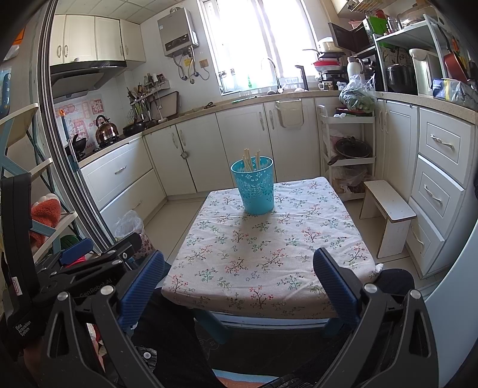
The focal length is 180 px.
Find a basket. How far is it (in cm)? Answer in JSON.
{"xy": [254, 185], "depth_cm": 52.5}
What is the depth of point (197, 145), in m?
1.430
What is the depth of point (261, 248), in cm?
45.7
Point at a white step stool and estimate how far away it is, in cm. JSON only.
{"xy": [382, 200], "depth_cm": 71.6}
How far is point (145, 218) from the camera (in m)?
1.468
